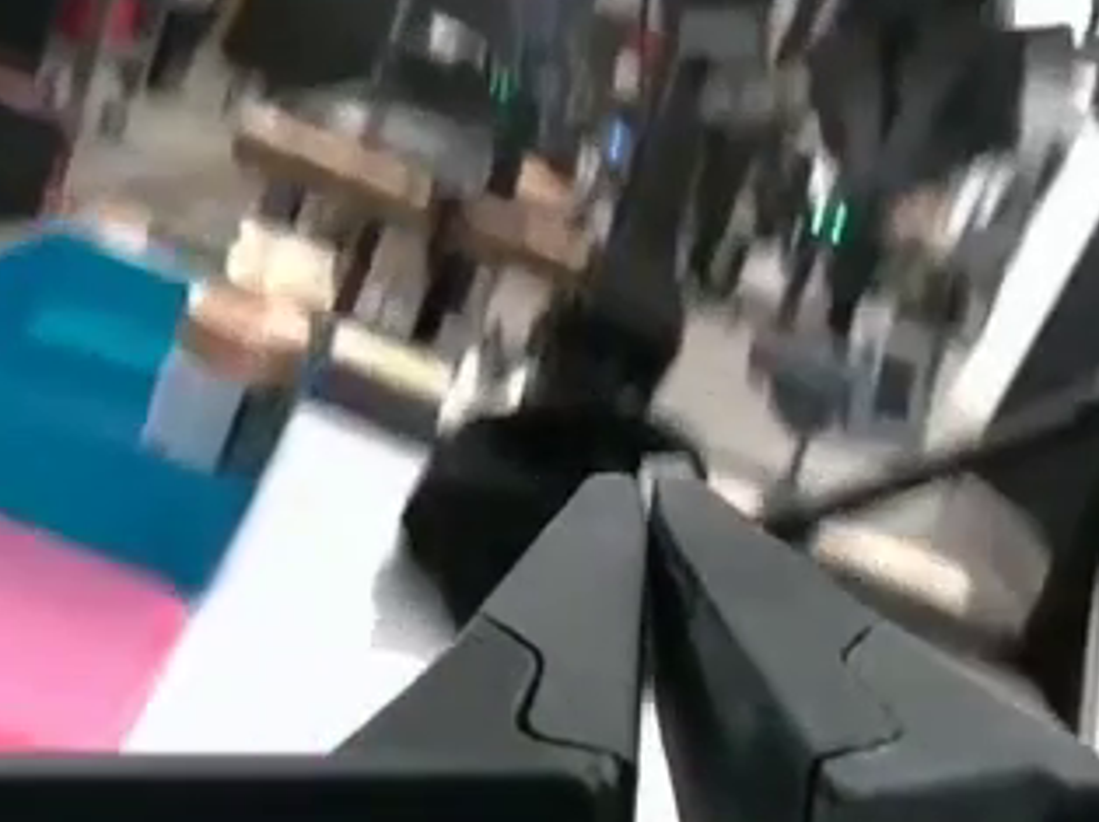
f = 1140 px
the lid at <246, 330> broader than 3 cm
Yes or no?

Yes

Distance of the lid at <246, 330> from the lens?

50.7 cm

